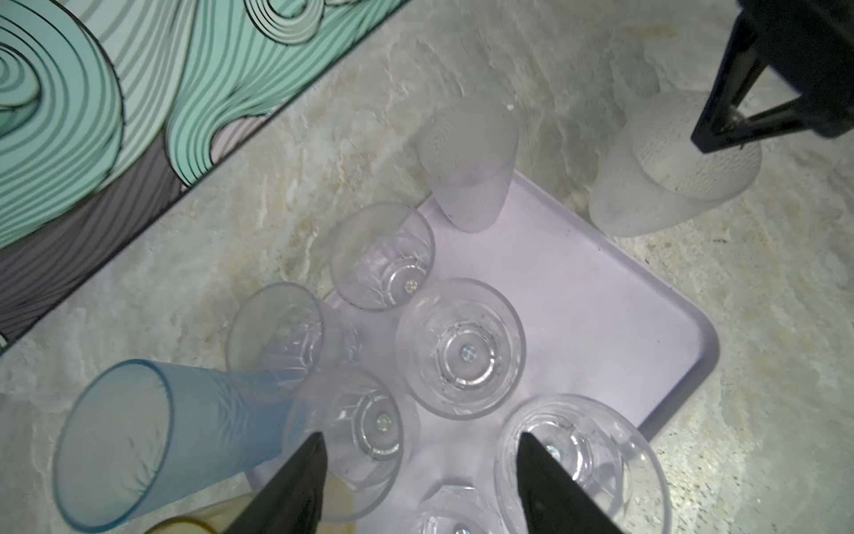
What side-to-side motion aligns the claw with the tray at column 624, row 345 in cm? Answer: 17.1 cm to the right.
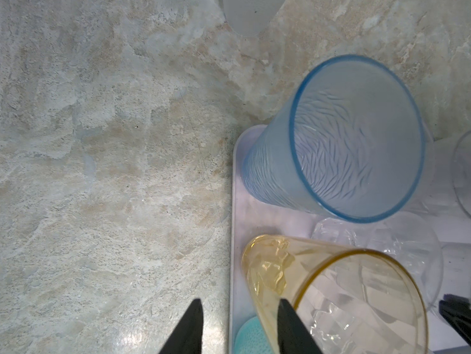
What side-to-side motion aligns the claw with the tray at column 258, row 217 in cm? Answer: 2.3 cm to the right.
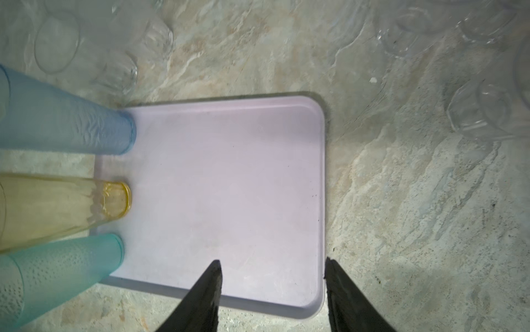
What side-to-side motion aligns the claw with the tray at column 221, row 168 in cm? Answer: 7.1 cm to the left.
